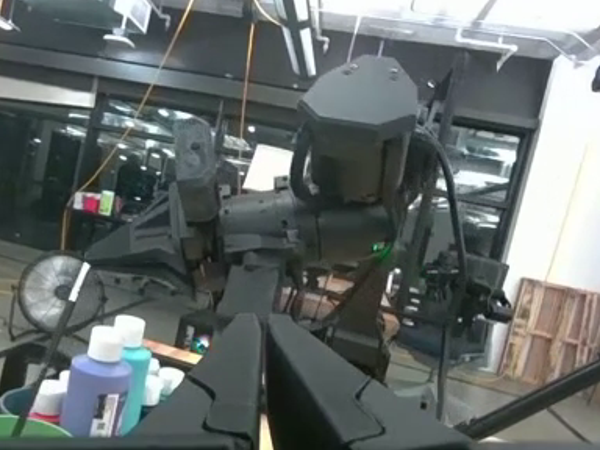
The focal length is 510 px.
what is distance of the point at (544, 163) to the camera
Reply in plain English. Measured from the camera, the point at (544, 163) is 3899 millimetres away.
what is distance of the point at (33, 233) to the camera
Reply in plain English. Measured from the camera, the point at (33, 233) is 4445 millimetres away.
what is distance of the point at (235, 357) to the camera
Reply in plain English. Measured from the camera, the point at (235, 357) is 80 millimetres away.
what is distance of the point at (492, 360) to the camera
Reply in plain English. Measured from the camera, the point at (492, 360) is 3936 millimetres away.
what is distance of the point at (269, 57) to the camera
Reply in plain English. Measured from the camera, the point at (269, 57) is 4341 millimetres away.
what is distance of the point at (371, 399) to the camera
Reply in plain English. Measured from the camera, the point at (371, 399) is 70 millimetres away.
